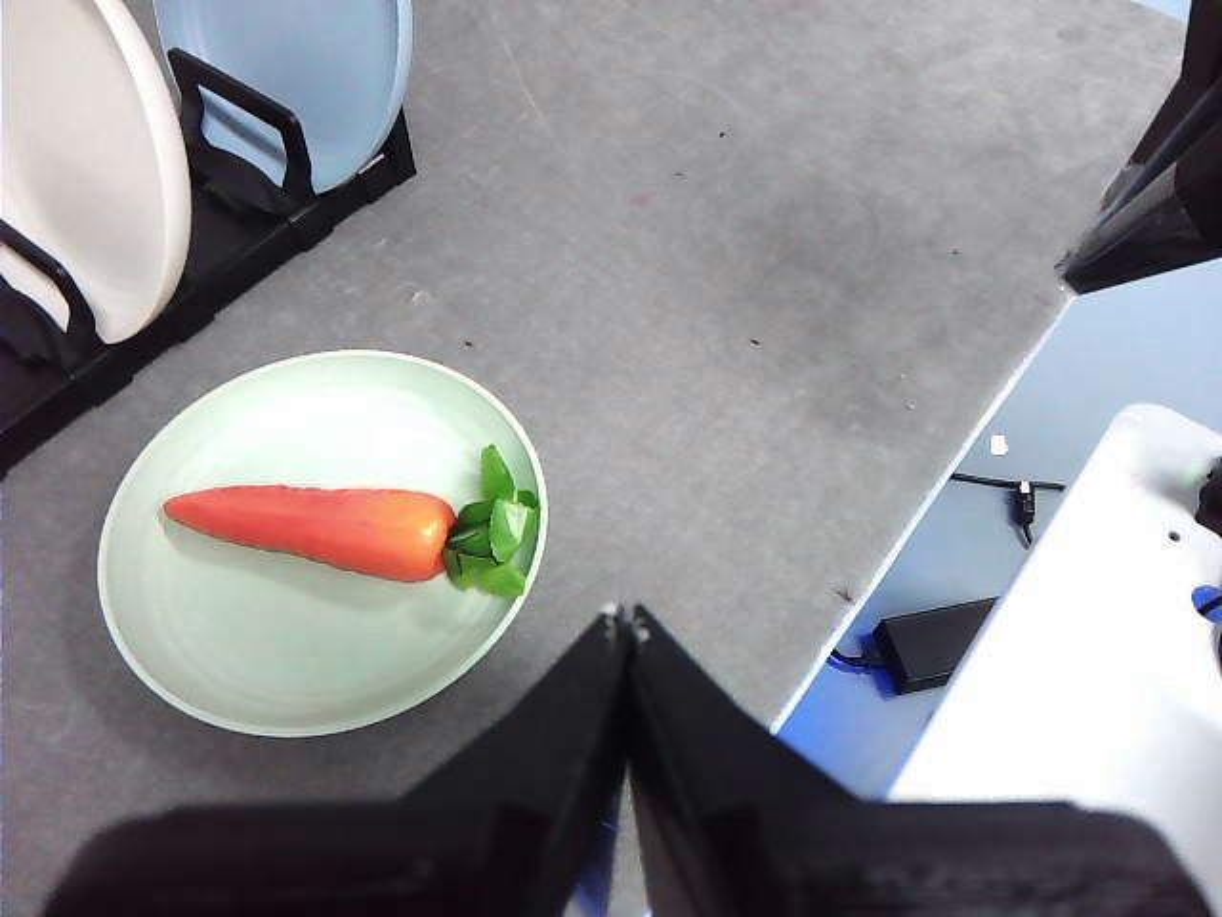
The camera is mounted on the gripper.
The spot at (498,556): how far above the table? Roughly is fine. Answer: 28mm
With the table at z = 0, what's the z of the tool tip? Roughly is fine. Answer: 256mm
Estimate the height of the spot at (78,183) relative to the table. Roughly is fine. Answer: 69mm
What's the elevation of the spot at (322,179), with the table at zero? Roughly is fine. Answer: 37mm
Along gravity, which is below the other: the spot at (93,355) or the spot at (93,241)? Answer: the spot at (93,355)
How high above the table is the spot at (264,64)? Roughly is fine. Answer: 60mm
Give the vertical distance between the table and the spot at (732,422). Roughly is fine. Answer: 0mm
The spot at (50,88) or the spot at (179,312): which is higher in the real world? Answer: the spot at (50,88)
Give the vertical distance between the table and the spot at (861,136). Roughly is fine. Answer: 0mm
